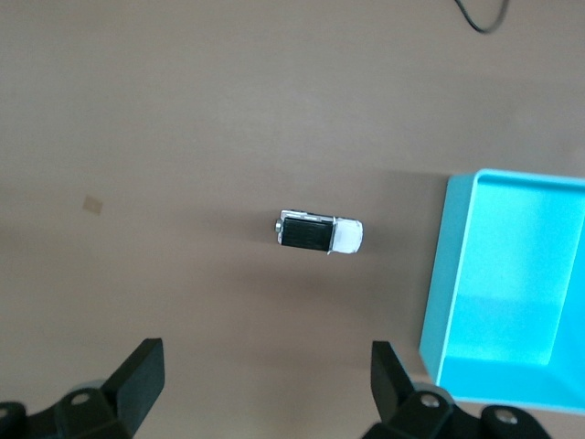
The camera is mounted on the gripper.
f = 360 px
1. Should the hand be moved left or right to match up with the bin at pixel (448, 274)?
right
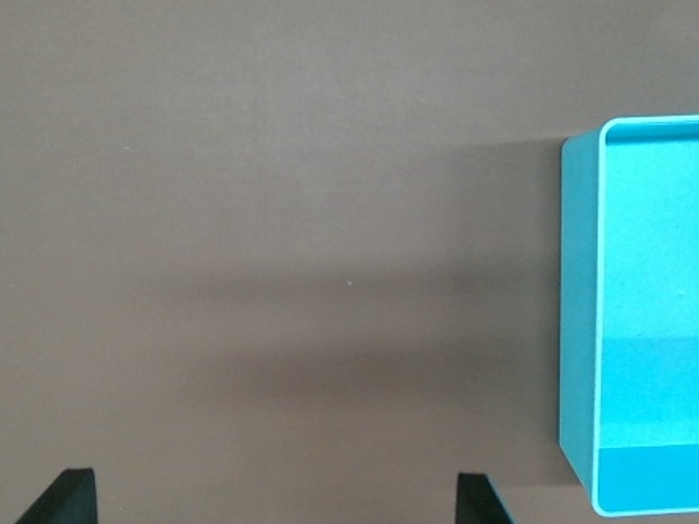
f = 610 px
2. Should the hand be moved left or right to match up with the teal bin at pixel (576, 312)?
right
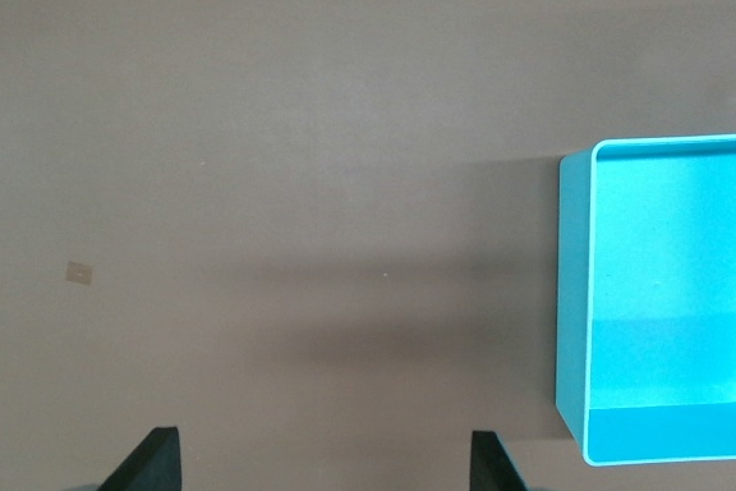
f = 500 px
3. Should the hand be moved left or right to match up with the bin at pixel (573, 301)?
right
